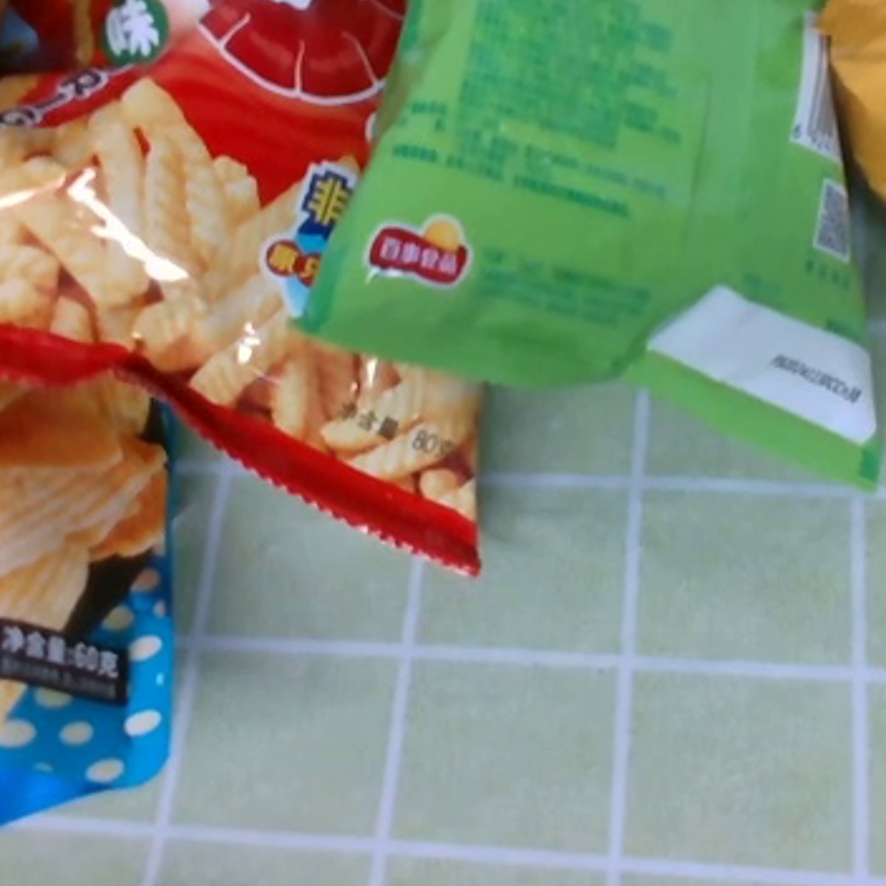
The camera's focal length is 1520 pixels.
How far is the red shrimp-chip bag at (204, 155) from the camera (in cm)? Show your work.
Physical size ≈ 8.7 cm
Edge pixels: (121, 374), (256, 19)
Size in the image = √((256 - 121)² + (374 - 19)²) = 380 px
Distance = focal length × physical size / size in the image = 1520 × 8.7 / 380 = 34.8 cm
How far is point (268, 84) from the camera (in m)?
0.343
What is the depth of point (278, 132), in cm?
33.9
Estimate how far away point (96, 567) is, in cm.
33.0
